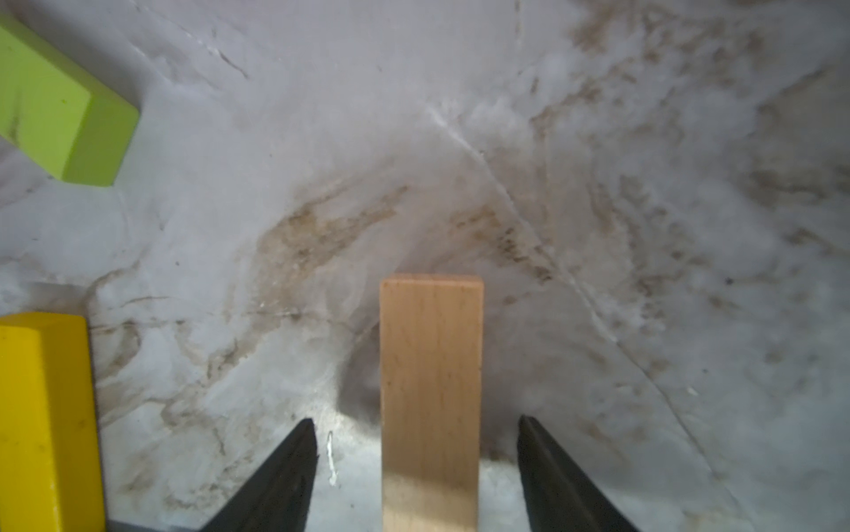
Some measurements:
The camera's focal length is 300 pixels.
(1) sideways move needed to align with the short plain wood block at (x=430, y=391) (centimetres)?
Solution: right 0.3 cm
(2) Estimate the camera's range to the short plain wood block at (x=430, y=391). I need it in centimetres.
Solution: 8.6 cm
